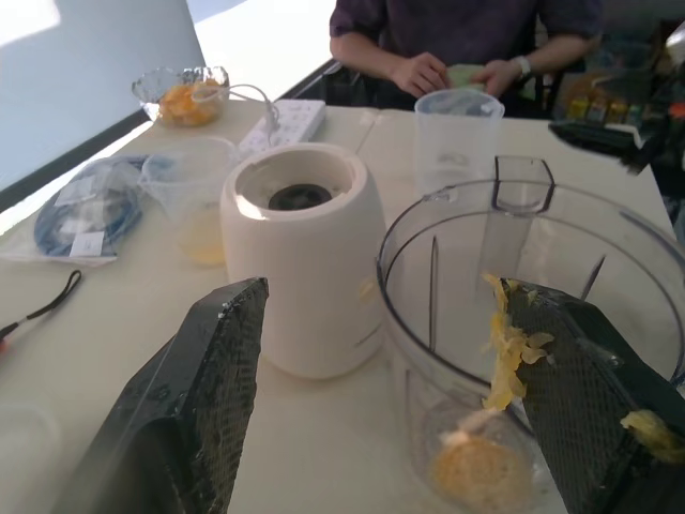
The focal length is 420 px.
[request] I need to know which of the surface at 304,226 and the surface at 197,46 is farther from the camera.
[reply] Given the surface at 304,226 and the surface at 197,46, the farther one from the lens is the surface at 197,46.
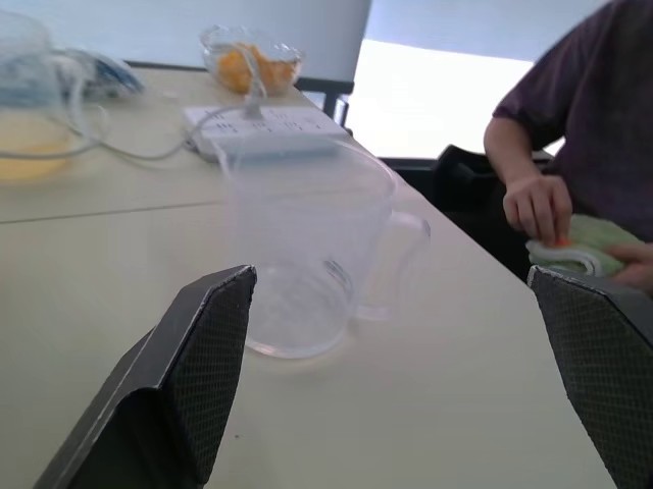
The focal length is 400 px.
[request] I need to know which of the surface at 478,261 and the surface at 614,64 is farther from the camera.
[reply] Given the surface at 478,261 and the surface at 614,64, the farther one from the lens is the surface at 614,64.
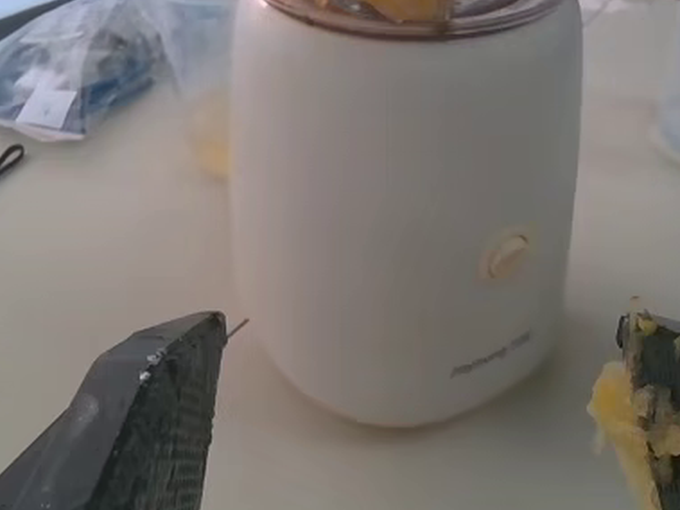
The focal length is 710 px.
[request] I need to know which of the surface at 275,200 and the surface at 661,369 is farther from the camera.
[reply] Given the surface at 275,200 and the surface at 661,369, the farther one from the lens is the surface at 275,200.
